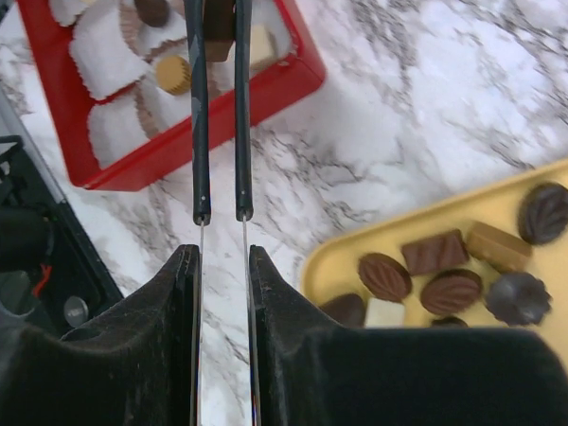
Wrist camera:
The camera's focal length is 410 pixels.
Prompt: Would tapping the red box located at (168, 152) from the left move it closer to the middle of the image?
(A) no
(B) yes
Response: (B) yes

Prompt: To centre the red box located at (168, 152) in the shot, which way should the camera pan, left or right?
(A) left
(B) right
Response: (A) left

